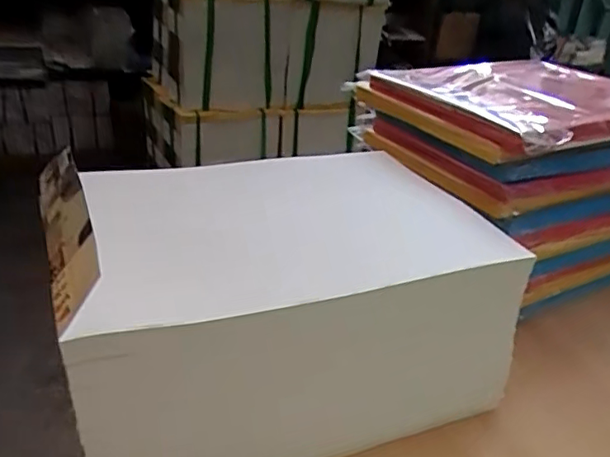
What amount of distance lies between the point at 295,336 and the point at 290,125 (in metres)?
1.70

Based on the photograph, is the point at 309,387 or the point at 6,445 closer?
the point at 309,387

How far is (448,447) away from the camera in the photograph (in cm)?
51.9

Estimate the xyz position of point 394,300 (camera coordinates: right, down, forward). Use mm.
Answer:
(69, 55, 435)

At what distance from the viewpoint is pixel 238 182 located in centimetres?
65.7

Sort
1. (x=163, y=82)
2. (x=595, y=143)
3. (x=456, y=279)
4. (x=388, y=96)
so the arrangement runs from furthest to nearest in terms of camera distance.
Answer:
1. (x=163, y=82)
2. (x=388, y=96)
3. (x=595, y=143)
4. (x=456, y=279)

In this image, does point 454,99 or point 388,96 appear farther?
point 388,96

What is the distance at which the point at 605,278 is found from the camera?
75.1 centimetres

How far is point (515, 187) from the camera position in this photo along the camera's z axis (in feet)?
2.03

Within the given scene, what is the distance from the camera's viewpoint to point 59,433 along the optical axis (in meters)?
1.45

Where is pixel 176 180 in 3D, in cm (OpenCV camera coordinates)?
(-13.4, -5.0, 60.6)

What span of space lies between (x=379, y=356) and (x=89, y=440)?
222 millimetres

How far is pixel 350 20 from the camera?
1.92 m

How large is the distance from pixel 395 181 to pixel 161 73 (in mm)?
2141

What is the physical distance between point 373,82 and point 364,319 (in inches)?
17.37

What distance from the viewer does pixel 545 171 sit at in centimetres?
62.4

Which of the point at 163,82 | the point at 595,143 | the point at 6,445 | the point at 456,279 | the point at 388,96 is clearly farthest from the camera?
the point at 163,82

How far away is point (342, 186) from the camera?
0.68m

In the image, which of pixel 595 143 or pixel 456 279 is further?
pixel 595 143

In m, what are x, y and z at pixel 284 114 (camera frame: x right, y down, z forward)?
(-0.072, -0.403, 2.023)

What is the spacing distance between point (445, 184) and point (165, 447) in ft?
1.49

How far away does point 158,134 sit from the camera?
2.50 meters

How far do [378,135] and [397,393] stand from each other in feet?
1.42
